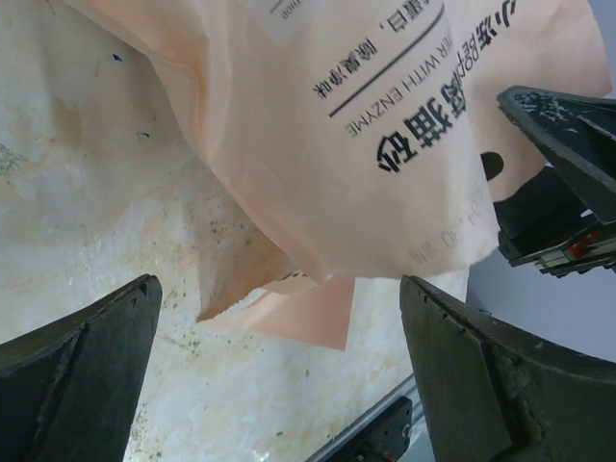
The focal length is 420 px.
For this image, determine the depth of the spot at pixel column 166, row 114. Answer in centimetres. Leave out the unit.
19.5

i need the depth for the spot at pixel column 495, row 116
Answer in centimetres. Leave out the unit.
23.1

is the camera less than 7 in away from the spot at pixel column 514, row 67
No.

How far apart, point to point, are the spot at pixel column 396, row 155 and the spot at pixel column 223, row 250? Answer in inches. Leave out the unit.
5.4

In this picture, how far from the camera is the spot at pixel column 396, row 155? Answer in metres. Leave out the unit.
0.129

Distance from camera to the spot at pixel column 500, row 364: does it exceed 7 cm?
Yes.

